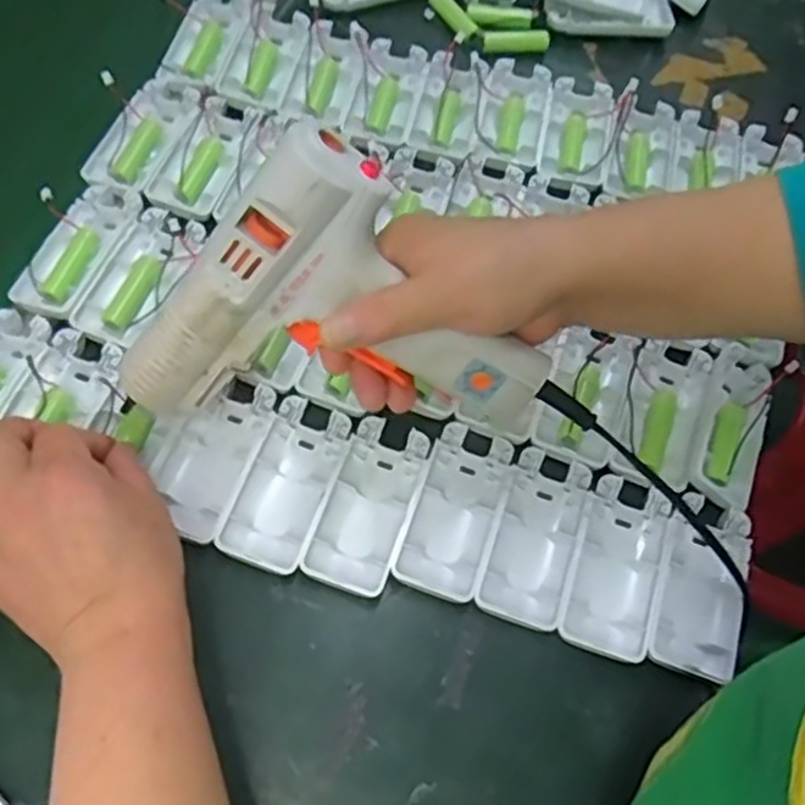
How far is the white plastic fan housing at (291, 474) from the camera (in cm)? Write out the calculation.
Opposite edges: (306, 400), (236, 559)
True span ≈ 9.4 cm
Span in the image = √((306 − 236)² + (559 − 400)²) = 174 px
Focal length ≈ 800 px
Depth = focal length × true span / span in the image = 800 × 9.4 / 174 = 43.2 cm
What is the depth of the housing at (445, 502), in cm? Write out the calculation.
Opposite edges: (498, 437), (443, 599)
True span ≈ 9.3 cm
Span in the image = √((498 − 443)² + (599 − 437)²) = 171 px
Depth = focal length × true span / span in the image = 800 × 9.3 / 171 = 43.5 cm
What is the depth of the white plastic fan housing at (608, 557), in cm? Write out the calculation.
Opposite edges: (651, 490), (609, 658)
True span ≈ 9.2 cm
Span in the image = √((651 − 609)² + (658 − 490)²) = 173 px
Depth = focal length × true span / span in the image = 800 × 9.2 / 173 = 42.5 cm
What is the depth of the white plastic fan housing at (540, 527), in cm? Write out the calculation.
Opposite edges: (573, 463), (522, 625)
True span ≈ 9.1 cm
Span in the image = √((573 − 522)² + (625 − 463)²) = 170 px
Depth = focal length × true span / span in the image = 800 × 9.1 / 170 = 42.8 cm
